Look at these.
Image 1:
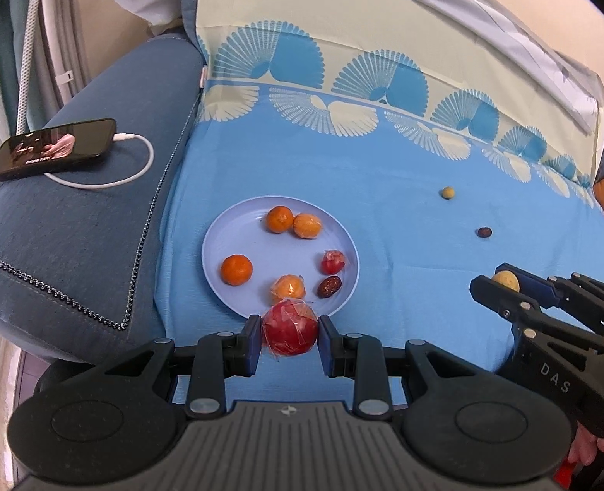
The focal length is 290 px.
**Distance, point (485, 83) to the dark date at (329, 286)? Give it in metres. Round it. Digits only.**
0.78

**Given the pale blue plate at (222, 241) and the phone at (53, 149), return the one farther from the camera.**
pale blue plate

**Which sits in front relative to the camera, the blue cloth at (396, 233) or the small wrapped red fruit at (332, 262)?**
small wrapped red fruit

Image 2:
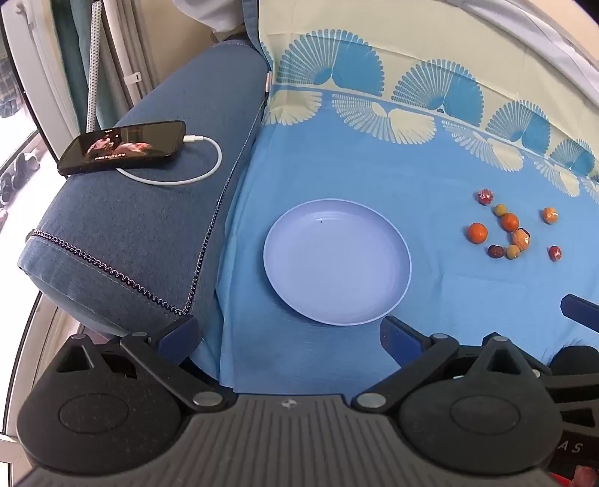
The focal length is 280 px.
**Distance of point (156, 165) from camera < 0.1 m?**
No.

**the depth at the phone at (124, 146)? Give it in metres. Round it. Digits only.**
0.26

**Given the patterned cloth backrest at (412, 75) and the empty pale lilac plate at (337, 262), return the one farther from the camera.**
patterned cloth backrest

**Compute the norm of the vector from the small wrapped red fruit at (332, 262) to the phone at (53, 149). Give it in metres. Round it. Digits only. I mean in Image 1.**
0.36

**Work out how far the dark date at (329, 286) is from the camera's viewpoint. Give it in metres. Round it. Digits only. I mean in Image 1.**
0.35

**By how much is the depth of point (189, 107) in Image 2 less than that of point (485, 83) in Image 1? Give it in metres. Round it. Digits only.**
0.27

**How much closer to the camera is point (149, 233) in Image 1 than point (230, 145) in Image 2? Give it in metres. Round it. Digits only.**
0.09

